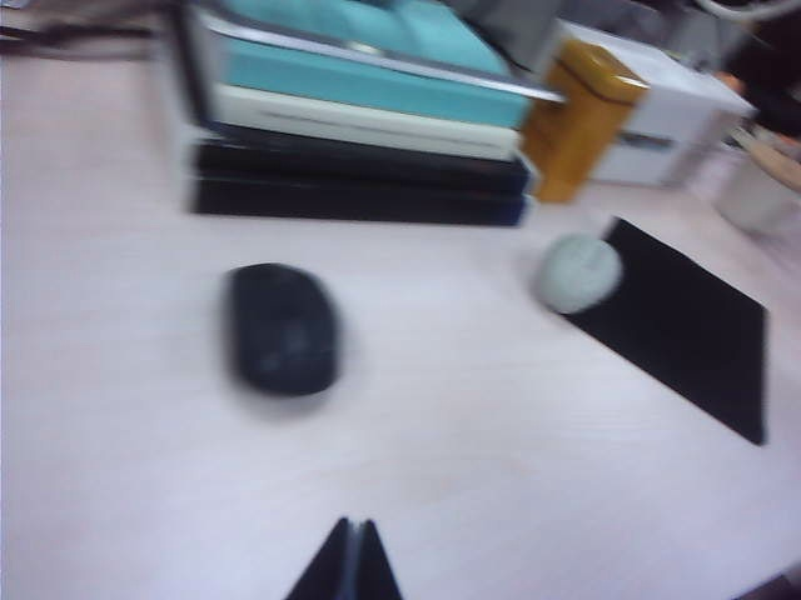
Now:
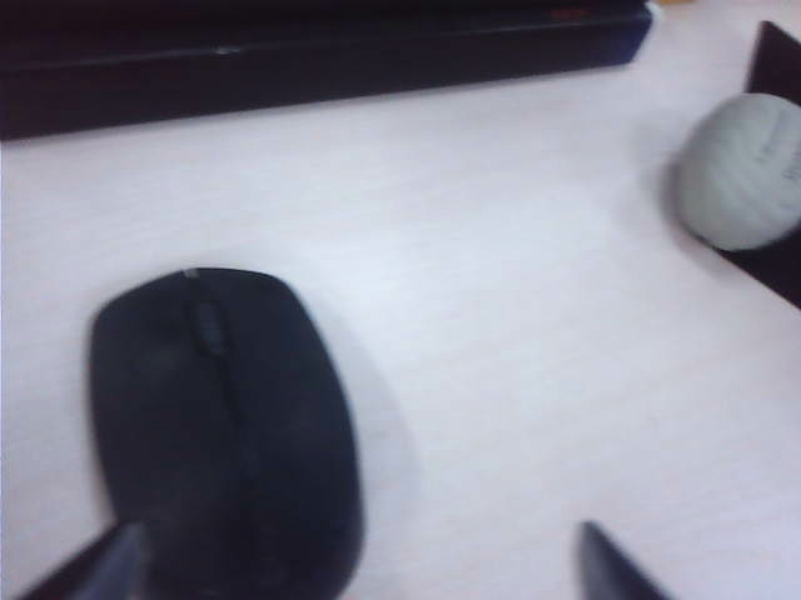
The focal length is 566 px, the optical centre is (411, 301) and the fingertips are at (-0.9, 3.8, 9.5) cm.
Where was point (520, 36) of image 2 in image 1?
[448, 201]
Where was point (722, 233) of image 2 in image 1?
[558, 300]
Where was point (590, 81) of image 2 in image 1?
[492, 232]
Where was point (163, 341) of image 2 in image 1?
[262, 279]
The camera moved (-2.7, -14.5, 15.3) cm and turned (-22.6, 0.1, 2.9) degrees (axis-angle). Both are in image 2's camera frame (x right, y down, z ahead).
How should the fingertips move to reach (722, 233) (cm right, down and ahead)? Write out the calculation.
Match in image 1: (558, 300)
Lens distortion: small
Corrected for the turn = (558, 300) rotated by (22.6, -0.1, -2.9) degrees = (563, 56)
Parallax in y = 56 − 233 = -177 px
Pixels from centre = 56 − 301 = -245 px
Depth = (focal length × move down − pixels from centre × move ahead) ÷ parallax = (566 × (-14.5) − (-245) × 15.3) ÷ (-177) = (-8207 − (-3748.5)) ÷ (-177) = -4458.5 ÷ (-177) = 25.2 cm
Right of the camera = (x − centre x) × depth ÷ focal length = (722 − 411) × 25.2 ÷ 566 = 13.8 cm
Down from the camera = (y − centre y) × depth ÷ focal length = (233 − 301) × 25.2 ÷ 566 = -3.0 cm
From the fingertips = (right, down, depth) − fingertips = (13.8, -3.0, 25.2) − (-0.9, 3.8, 9.5) = (14.7, -6.8, 15.7) cm
Would closing now pinch that exact spot? no
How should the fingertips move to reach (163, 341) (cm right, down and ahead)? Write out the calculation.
Match in image 1: (262, 279)
Lens distortion: small
Corrected for the turn = (262, 279) rotated by (22.6, -0.1, -2.9) degrees = (239, 48)
Parallax in y = 48 − 341 = -293 px
Pixels from centre = 48 − 301 = -253 px
Depth = (focal length × move down − pixels from centre × move ahead) ÷ parallax = (566 × (-14.5) − (-253) × 15.3) ÷ (-293) = (-8207 − (-3870.9)) ÷ (-293) = -4336.1 ÷ (-293) = 14.8 cm
Right of the camera = (x − centre x) × depth ÷ focal length = (163 − 411) × 14.8 ÷ 566 = -6.5 cm
Down from the camera = (y − centre y) × depth ÷ focal length = (341 − 301) × 14.8 ÷ 566 = 1.0 cm
From the fingertips = (right, down, depth) − fingertips = (-6.5, 1.0, 14.8) − (-0.9, 3.8, 9.5) = (-5.6, -2.8, 5.3) cm
Would closing now pinch that exact spot? no
